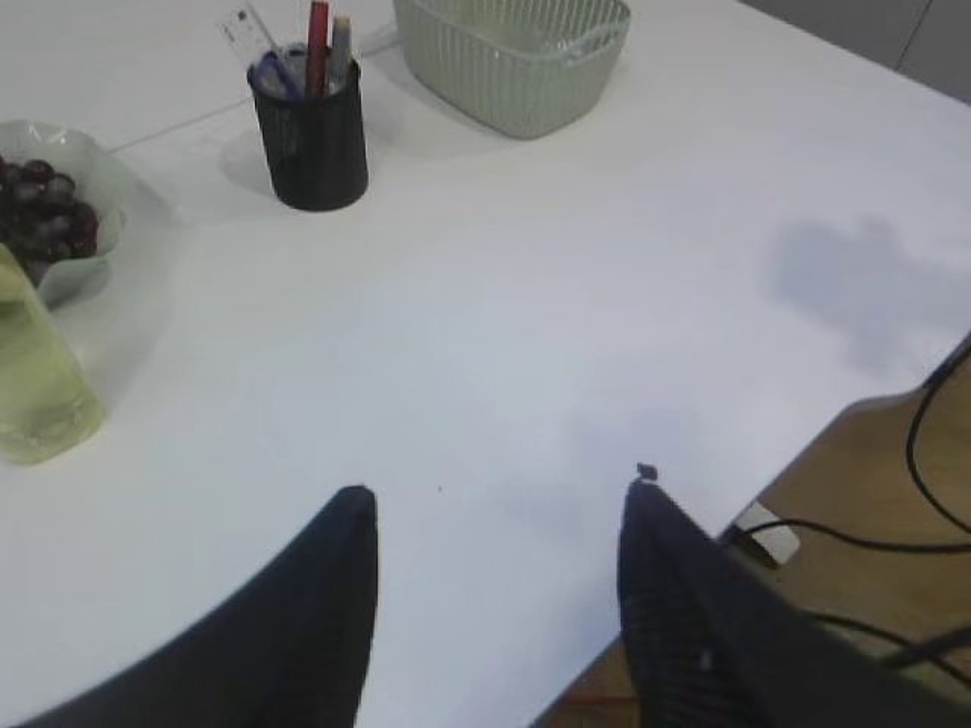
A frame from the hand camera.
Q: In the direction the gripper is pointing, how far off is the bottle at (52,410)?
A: 28 cm
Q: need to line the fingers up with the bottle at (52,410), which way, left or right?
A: Left
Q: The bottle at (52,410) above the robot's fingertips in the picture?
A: Yes
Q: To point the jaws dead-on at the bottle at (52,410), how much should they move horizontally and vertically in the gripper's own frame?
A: Left by 25 cm, then down by 12 cm
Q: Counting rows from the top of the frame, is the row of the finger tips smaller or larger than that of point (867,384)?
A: Larger
